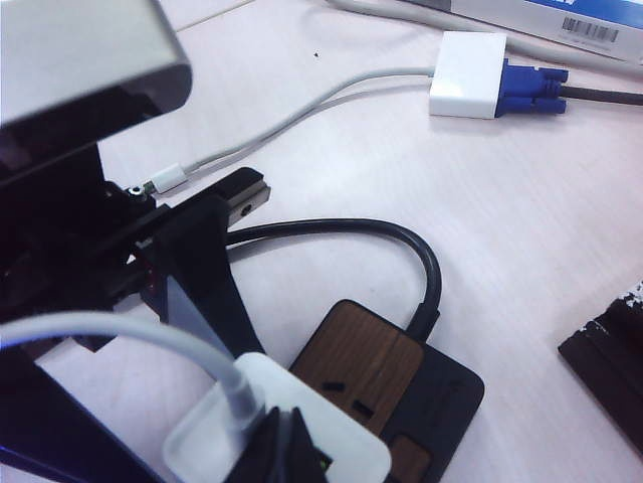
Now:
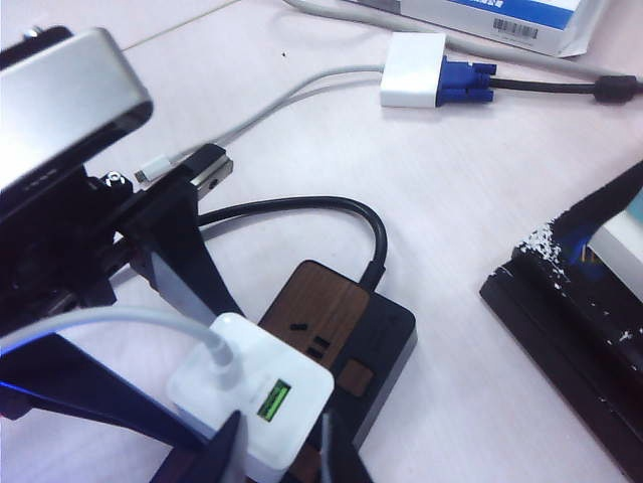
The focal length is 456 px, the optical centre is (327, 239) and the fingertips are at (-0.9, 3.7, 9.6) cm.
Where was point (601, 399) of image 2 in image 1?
out of view
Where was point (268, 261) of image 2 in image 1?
[295, 295]
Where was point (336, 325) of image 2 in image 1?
[381, 387]
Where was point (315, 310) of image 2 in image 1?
[355, 365]
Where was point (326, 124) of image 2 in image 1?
[364, 134]
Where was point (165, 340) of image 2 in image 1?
[169, 387]
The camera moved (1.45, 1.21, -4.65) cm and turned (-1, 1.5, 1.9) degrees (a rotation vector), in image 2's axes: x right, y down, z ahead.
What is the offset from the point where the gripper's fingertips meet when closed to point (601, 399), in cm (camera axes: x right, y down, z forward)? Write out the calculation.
In image 1: out of view, so can't triangulate
Depth ≈ 20.2 cm
Right of the camera = (x - centre x) · depth / focal length = (601 - 327) · 20.2 / 456 = 12.1 cm
Down from the camera = (y - centre y) · depth / focal length = (399 - 239) · 20.2 / 456 = 7.1 cm
Offset = (right, down, depth) - fingertips = (12.1, 7.1, 20.2) - (-0.9, 3.7, 9.6) = (13.0, 3.4, 10.6) cm
Is that point where the fingertips would close? no
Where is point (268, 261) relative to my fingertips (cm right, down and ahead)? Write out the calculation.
In image 1: (295, 295)
Lens distortion: small
With the camera's turn undone = (295, 295) rotated by (1, -1.5, -1.9) degrees = (285, 288)
Disparity in y = 288 - 261 = 27 px
Pixels from centre = 288 - 239 = 49 px
Depth = (focal length · move down - pixels from centre · move ahead) / disparity = (456 · 1.21 - 49 · (-4.65)) / 27 = (551.76 - (-227.85)) / 27 = 779.61 / 27 = 28.9 cm
Right of the camera = (x - centre x) · depth / focal length = (268 - 327) · 28.9 / 456 = -3.7 cm
Down from the camera = (y - centre y) · depth / focal length = (261 - 239) · 28.9 / 456 = 1.4 cm
Offset = (right, down, depth) - fingertips = (-3.7, 1.4, 28.9) - (-0.9, 3.7, 9.6) = (-2.8, -2.3, 19.3) cm
Is that point where the fingertips would close? no
